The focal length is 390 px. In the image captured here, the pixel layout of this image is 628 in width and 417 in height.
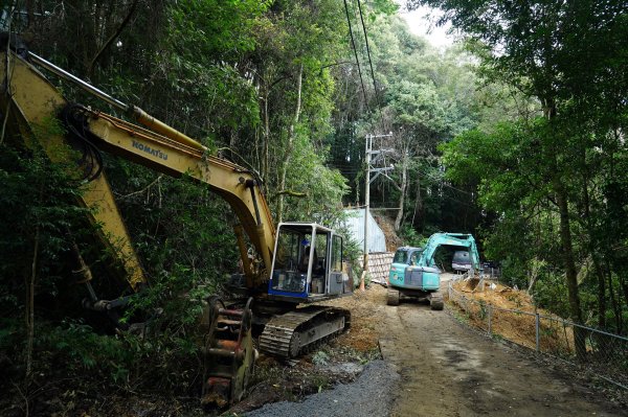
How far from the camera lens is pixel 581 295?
33.9 ft

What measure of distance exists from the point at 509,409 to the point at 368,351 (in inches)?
128

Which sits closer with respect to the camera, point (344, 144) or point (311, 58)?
point (311, 58)

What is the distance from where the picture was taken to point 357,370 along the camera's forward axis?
6.42m

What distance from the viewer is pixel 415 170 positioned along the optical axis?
30859 millimetres

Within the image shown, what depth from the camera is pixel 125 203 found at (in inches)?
262

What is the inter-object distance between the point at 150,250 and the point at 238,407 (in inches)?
97.2

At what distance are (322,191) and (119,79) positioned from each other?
9.25m

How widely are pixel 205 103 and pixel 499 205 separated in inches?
271

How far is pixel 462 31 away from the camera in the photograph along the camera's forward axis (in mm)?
8016

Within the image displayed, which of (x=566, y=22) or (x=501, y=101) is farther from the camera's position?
(x=501, y=101)

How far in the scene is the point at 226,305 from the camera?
22.2 ft

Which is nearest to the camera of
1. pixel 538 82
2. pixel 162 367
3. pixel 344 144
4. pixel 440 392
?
pixel 162 367

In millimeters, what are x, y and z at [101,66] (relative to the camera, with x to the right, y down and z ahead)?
(-3519, -2352, 6484)

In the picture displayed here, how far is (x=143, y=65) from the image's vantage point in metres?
7.11

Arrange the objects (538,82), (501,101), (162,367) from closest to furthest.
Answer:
(162,367), (538,82), (501,101)

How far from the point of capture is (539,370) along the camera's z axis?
659 centimetres

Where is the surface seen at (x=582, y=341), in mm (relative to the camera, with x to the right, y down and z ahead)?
(5026, 2488, 7348)

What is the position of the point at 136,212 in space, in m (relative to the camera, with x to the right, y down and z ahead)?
(-3.12, 0.07, 6.89)

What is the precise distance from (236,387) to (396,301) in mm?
10225

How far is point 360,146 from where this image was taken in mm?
30984

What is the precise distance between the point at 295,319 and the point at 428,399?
2499 millimetres

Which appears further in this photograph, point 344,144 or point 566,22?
point 344,144
